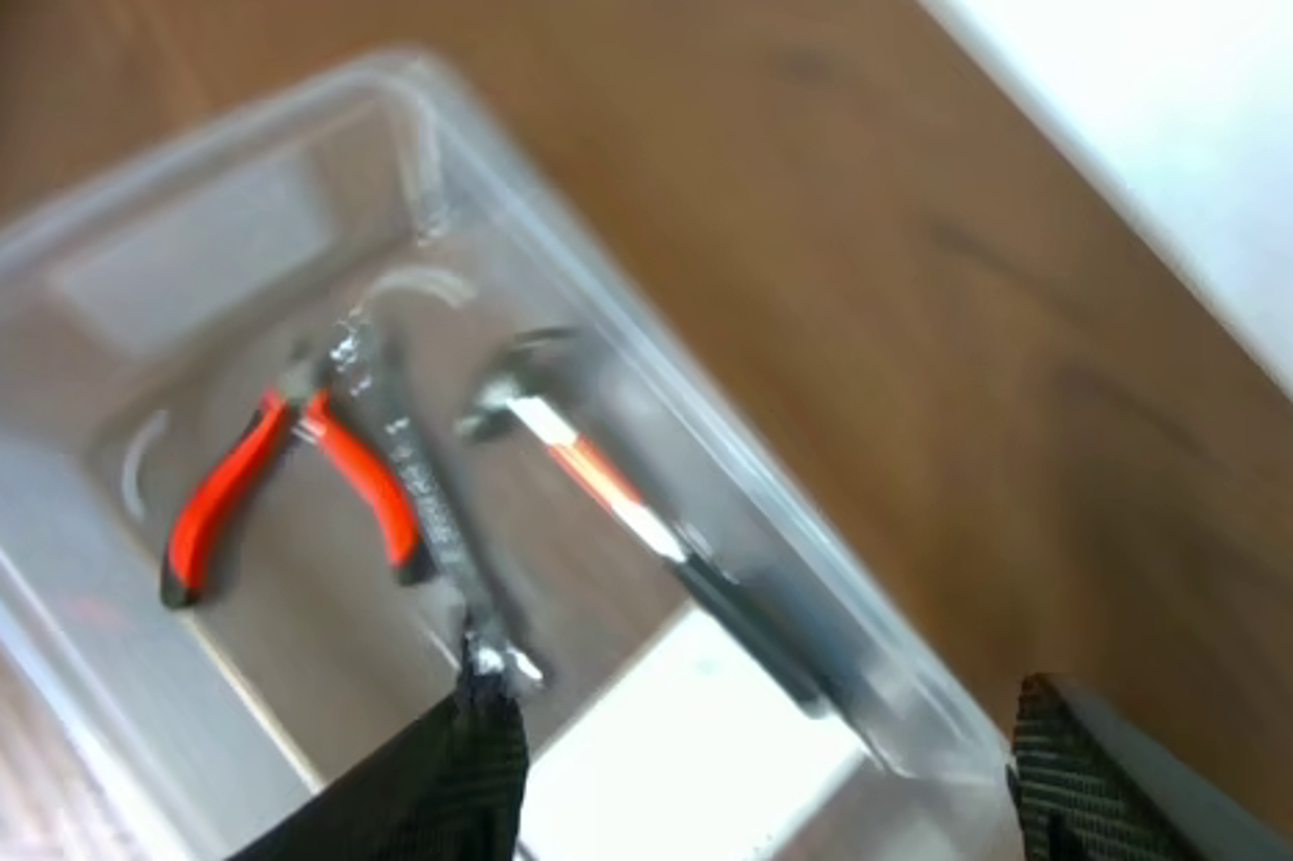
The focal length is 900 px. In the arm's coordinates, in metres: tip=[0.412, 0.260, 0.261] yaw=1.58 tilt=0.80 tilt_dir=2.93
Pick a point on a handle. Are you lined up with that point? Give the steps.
Handle: pixel (228, 485)
Where the gripper would land, going straight down: (613, 740)
Error right in the picture ≈ -0.151 m
Error up in the picture ≈ 0.089 m
Picture right, in the arm's axes = (cos(yaw), sin(yaw)) = (cos(1.58), sin(1.58)) = (-0.009, 1.000)
Picture up, in the arm's axes = (-sin(yaw), cos(yaw)) = (-1.000, -0.009)
Move = error right × picture right + error up × picture up = -0.151 × (-0.009, 1.000) + 0.089 × (-1.000, -0.009) = (-0.088, -0.152) m
Goal = tip + move = (0.412, 0.260) + (-0.088, -0.152) = (0.324, 0.108) m
Distance to move = √((-0.088)² + (-0.152)²) = 0.176 m
Lined up (within 0.02 m)? 0.176 ≥ 0.02, so no
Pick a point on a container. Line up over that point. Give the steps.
Container: pixel (92, 339)
Where the gripper would land, going straight down: (613, 740)
Error right in the picture ≈ -0.192 m
Error up in the picture ≈ 0.131 m
Picture right, in the arm's axes = (cos(yaw), sin(yaw)) = (cos(1.58), sin(1.58)) = (-0.009, 1.000)
Picture up, in the arm's axes = (-sin(yaw), cos(yaw)) = (-1.000, -0.009)
Move = error right × picture right + error up × picture up = -0.192 × (-0.009, 1.000) + 0.131 × (-1.000, -0.009) = (-0.129, -0.193) m
Goal = tip + move = (0.412, 0.260) + (-0.129, -0.193) = (0.283, 0.067) m
Distance to move = √((-0.129)² + (-0.193)²) = 0.232 m
Already lined up (within 0.02 m)? 0.232 ≥ 0.02, so no
